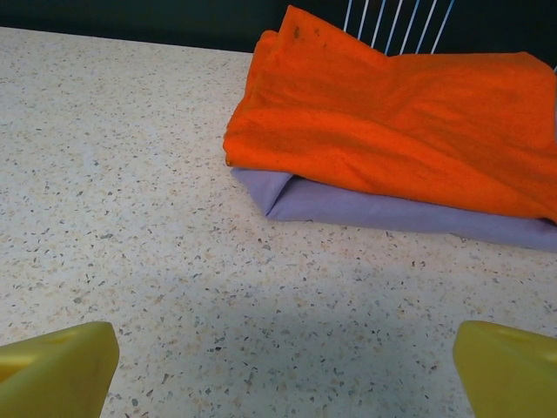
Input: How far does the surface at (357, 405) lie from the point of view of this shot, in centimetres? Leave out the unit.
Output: 16.1
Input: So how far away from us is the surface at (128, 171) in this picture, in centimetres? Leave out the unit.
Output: 25.4
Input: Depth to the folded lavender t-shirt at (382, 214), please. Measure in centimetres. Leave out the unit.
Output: 22.2
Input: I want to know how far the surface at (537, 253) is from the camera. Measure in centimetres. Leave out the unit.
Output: 23.2
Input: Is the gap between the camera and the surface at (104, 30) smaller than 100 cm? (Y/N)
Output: Y
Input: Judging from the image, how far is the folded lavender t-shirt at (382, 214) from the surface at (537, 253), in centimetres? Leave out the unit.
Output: 11.4
